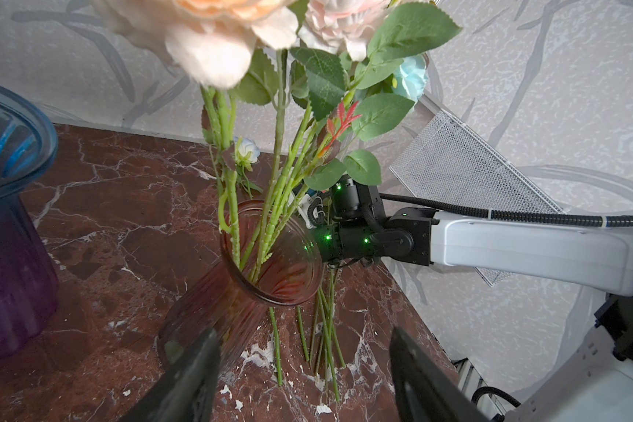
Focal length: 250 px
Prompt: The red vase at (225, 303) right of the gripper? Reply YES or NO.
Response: NO

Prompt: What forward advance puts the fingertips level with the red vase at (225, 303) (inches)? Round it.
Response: It's 4 inches.

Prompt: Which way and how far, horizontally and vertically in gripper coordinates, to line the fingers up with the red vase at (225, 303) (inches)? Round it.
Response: Move 3 inches to the left and 4 inches down.

